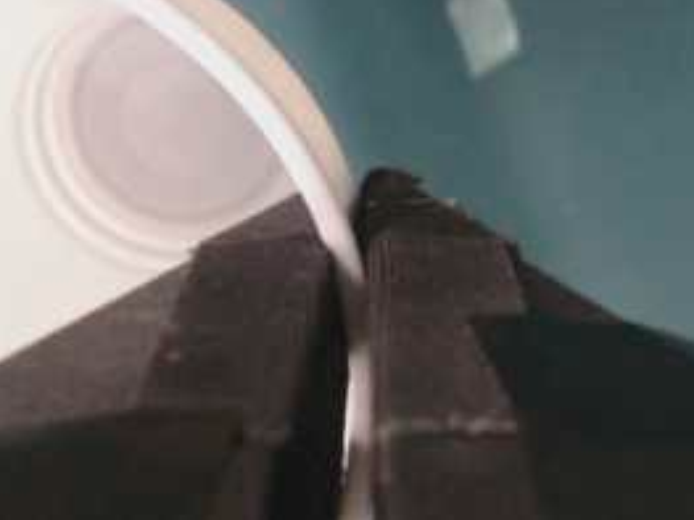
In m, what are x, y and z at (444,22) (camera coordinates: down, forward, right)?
(-0.052, 0.363, 0.021)

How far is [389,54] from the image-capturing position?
1.201ft

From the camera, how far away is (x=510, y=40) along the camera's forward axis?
362 mm

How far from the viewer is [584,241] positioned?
37.0 centimetres

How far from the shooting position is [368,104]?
36.9 centimetres

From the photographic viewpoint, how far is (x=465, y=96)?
36.6cm

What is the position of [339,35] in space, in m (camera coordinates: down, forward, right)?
(-0.050, 0.366, -0.002)

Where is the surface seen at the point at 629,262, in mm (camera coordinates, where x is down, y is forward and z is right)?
(1, 370, 63)

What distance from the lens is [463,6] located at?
1.185ft

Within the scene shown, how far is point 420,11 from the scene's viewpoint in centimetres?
36.3

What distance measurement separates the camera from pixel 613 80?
361 millimetres

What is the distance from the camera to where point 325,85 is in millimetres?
370
